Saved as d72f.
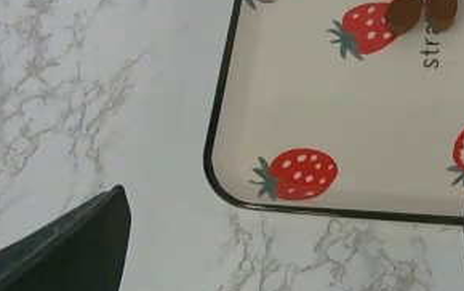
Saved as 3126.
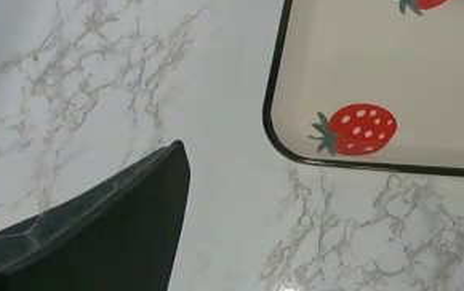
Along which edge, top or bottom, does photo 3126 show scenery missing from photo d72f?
bottom
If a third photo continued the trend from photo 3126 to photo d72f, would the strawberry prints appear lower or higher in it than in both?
lower
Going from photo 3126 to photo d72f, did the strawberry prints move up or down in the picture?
down
